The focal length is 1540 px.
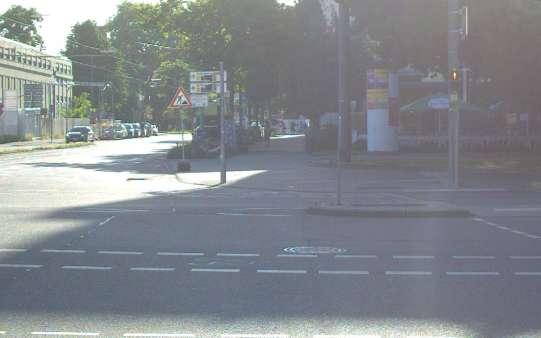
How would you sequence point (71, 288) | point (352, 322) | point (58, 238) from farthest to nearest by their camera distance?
point (58, 238), point (71, 288), point (352, 322)

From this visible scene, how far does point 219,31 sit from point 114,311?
6431cm

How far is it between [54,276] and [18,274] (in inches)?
16.6

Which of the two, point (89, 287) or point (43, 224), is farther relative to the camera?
point (43, 224)

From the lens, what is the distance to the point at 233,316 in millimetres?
12757

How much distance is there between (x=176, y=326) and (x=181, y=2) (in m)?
66.4

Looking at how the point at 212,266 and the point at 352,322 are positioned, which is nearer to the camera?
the point at 352,322

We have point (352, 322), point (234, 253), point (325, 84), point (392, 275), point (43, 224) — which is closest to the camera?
point (352, 322)

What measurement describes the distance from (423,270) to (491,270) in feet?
2.48

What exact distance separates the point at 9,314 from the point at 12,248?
242 inches

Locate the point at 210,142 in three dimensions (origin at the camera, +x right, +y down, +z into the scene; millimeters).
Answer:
(-2610, -1163, 67301)

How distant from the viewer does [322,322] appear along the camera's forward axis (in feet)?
40.6

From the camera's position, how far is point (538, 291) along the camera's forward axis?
48.8ft

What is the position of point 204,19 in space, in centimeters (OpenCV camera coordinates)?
(-329, -738, 7637)

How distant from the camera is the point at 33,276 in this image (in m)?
15.6

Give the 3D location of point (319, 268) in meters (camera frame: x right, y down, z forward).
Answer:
(0.55, 1.09, 16.99)

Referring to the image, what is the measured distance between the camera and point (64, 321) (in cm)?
1234

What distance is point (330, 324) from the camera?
40.4ft

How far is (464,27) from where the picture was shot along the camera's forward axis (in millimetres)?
40410

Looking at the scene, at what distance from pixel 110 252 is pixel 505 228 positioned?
6.54 metres

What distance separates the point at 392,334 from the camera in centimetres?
1181

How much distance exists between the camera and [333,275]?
53.3 feet
